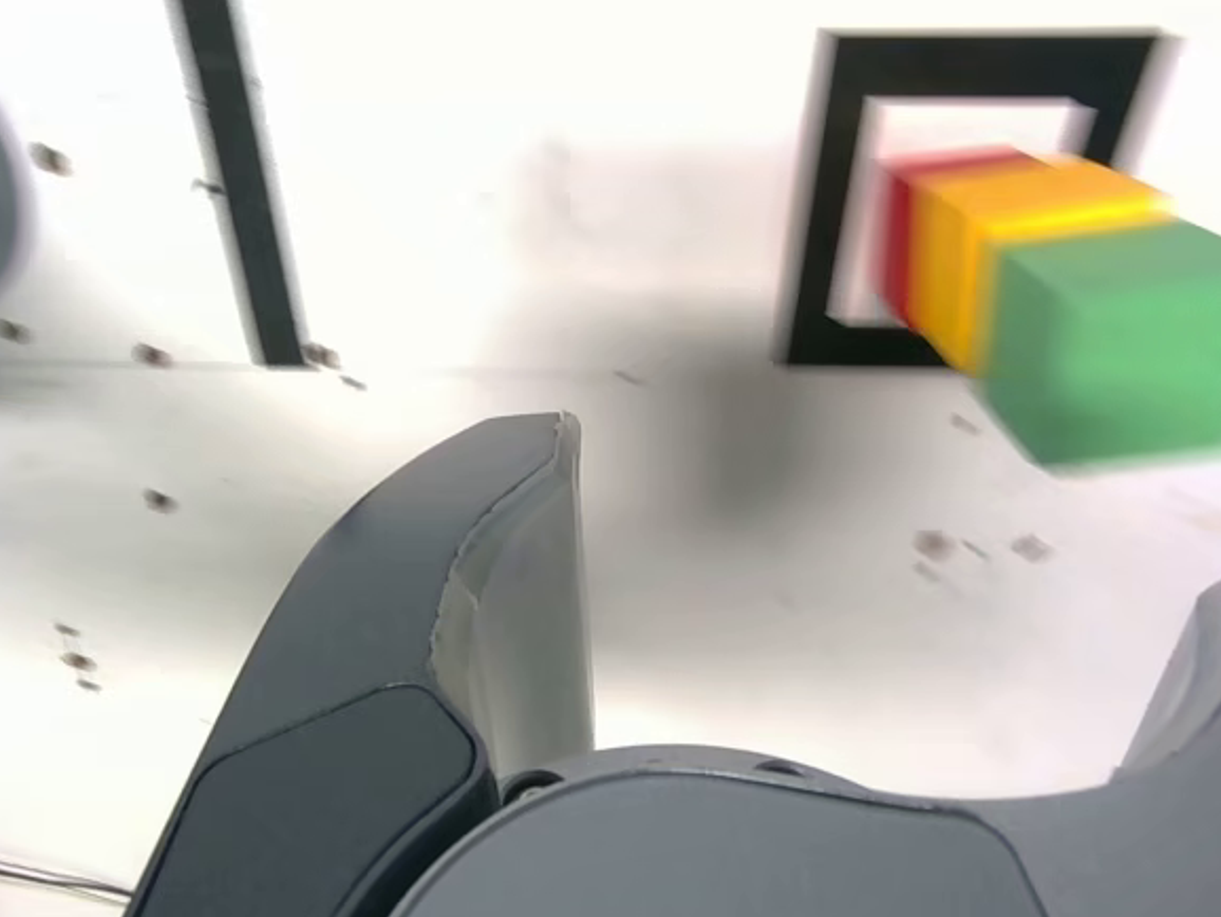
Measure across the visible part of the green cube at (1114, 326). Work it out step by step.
True size ≈ 4.9 cm
Endpoints: (1105, 233), (1127, 458)
Size in pixels = √((1127 − 1105)² + (458 − 233)²) = 226 px
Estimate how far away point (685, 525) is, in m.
0.336
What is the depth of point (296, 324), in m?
0.295
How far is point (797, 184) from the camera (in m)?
0.260
